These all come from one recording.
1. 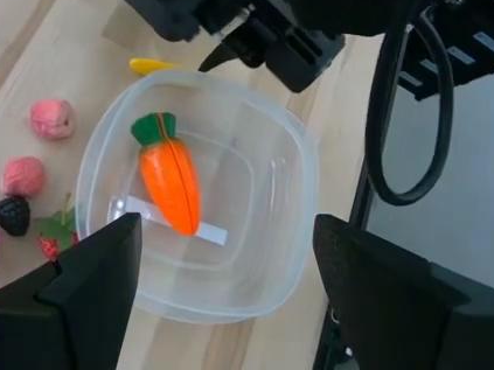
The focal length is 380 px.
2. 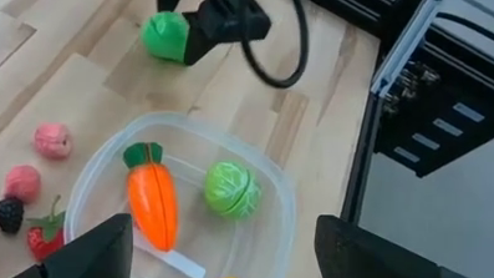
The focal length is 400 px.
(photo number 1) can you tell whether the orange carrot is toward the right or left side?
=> left
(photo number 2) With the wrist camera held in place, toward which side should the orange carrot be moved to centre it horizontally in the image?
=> right
